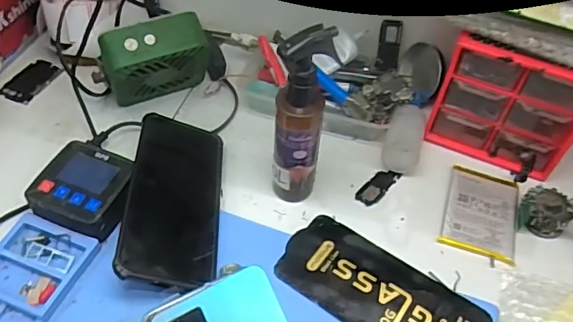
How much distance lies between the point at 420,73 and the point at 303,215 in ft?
0.736

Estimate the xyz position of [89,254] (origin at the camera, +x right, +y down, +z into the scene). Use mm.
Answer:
(-156, 75, 396)

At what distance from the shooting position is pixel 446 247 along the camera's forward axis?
432mm

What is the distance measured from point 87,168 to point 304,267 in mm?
198

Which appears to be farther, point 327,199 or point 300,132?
point 327,199

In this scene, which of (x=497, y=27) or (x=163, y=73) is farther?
(x=163, y=73)

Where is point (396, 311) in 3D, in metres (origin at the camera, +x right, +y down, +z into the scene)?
(0.084, 0.115, 0.380)

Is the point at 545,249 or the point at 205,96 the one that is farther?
the point at 205,96

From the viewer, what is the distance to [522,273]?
0.410 meters

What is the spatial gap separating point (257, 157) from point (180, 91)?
12.5cm

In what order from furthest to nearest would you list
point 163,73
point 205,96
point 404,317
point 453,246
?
point 205,96 → point 163,73 → point 453,246 → point 404,317

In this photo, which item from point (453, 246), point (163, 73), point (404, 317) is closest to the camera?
point (404, 317)

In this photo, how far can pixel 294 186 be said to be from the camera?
1.438ft

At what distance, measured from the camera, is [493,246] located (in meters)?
0.429

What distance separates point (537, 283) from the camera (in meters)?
0.401

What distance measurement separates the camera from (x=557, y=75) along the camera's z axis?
40.7cm

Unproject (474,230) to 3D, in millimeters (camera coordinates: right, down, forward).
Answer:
(165, 61, 439)

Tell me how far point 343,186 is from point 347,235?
0.196ft

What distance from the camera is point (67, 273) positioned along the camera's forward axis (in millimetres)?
384

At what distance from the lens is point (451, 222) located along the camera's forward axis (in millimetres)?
444

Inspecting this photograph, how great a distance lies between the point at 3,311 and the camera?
0.366 m

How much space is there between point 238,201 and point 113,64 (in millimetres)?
167

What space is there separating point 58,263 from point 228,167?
168 mm
